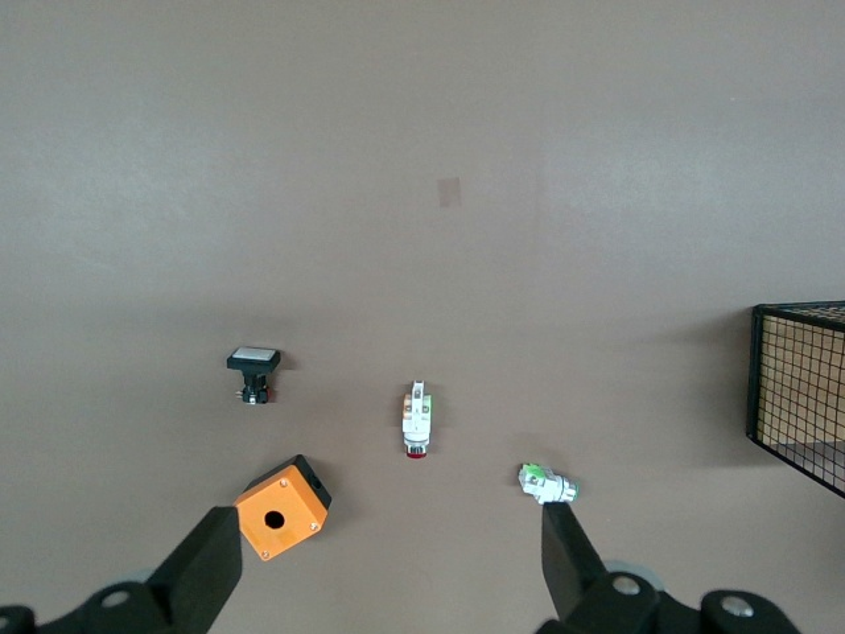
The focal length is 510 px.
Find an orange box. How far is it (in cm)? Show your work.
Pixel: (283, 507)
Opposite edges: (264, 475), (301, 541)
Size in the image = √((301 − 264)² + (541 − 475)²) = 76 px
Physical size ≈ 8.0 cm
Depth = focal length × physical size / size in the image = 510 × 8.0 / 76 = 53.7 cm
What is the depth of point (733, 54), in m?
0.515
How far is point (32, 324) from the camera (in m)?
0.576
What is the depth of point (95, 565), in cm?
62.5
